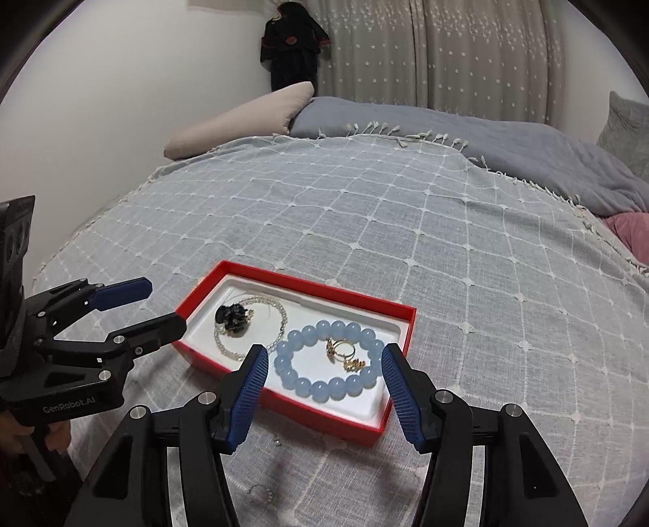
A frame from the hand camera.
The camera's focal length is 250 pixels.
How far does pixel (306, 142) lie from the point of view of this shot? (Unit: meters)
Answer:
0.672
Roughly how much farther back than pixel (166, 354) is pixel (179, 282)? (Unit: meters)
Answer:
0.074
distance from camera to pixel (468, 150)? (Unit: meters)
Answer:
0.530
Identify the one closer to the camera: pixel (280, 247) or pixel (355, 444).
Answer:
pixel (355, 444)
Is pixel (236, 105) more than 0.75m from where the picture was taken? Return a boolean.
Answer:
True
